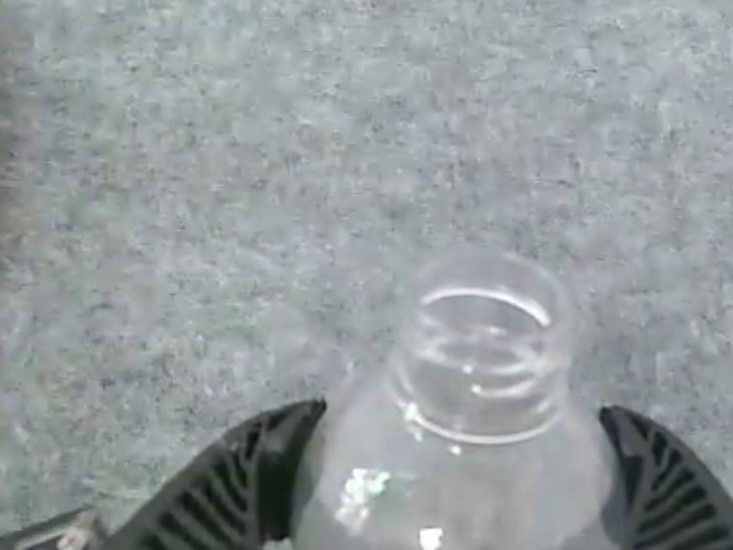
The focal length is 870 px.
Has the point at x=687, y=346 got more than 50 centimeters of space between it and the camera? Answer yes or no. no
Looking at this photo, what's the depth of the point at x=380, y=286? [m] 0.290
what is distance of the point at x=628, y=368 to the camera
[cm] 27.5
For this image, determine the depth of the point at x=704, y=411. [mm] 267
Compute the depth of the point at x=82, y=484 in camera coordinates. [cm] 26.3
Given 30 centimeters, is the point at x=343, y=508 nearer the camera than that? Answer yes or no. yes
